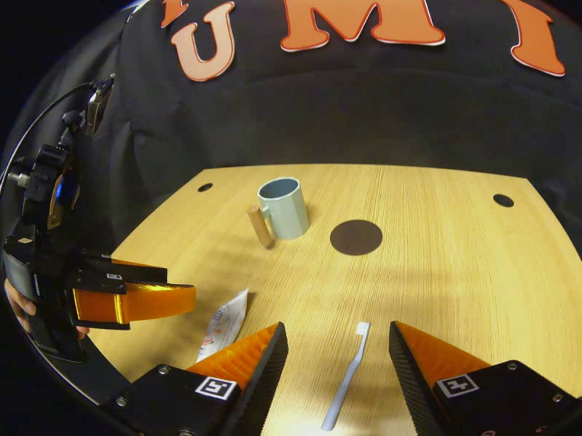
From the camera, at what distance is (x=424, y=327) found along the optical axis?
230mm

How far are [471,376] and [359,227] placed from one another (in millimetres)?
373

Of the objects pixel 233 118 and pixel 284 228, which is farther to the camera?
pixel 233 118

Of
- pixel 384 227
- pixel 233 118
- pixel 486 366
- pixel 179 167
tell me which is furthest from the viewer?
pixel 179 167

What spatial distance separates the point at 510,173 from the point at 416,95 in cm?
34.8

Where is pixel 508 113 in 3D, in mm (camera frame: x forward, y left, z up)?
(284, -447, 273)

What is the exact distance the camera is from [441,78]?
1.050 ft

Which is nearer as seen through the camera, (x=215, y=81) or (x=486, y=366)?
(x=486, y=366)

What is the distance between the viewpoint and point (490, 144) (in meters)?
0.37

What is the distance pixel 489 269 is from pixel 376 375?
25.4 centimetres

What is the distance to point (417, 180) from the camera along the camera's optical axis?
1.626 ft

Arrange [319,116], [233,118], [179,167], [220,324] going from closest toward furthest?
[220,324] → [319,116] → [233,118] → [179,167]

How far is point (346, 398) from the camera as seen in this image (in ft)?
0.60

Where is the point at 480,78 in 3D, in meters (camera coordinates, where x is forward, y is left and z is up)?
(0.268, -0.355, 0.336)

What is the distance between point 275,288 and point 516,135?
0.63 meters

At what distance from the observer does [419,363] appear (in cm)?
7.6

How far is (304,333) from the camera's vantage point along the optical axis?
272 mm

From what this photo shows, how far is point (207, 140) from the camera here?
74.5cm

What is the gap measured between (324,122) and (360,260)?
397 mm

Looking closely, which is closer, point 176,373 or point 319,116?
point 176,373

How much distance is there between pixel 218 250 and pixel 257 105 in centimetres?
43.4

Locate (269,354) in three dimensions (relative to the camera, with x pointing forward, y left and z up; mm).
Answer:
(102, 15, -79)

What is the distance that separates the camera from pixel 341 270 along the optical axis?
34.5 cm
